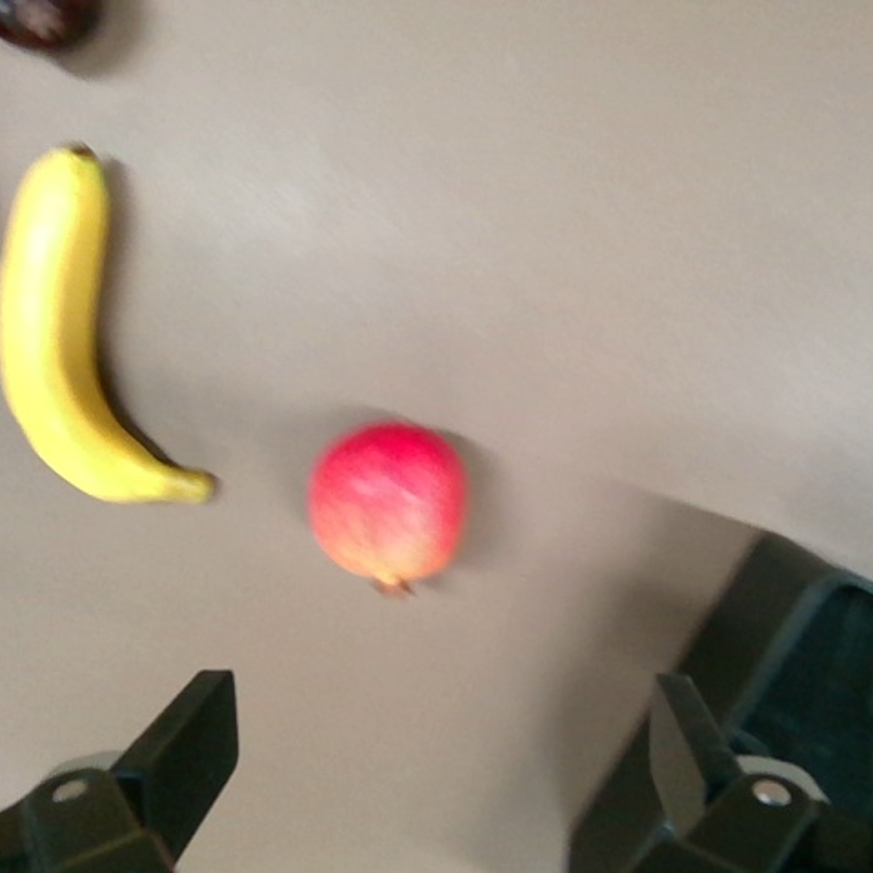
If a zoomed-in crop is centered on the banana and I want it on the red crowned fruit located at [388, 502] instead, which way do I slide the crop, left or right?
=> Right.
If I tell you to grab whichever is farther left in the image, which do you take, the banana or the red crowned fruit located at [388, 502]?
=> The banana.
